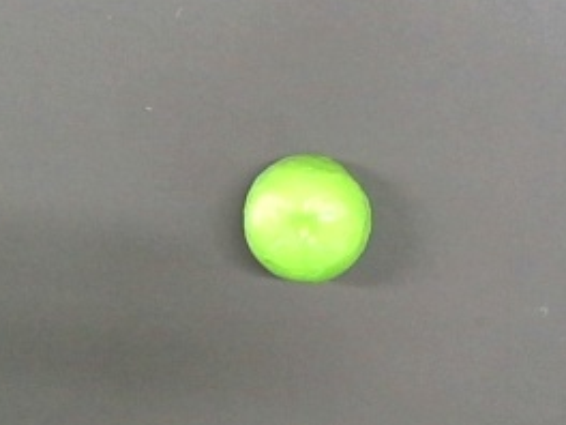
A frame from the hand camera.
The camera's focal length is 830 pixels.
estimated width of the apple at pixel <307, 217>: 75 millimeters
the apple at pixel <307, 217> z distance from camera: 471 millimeters
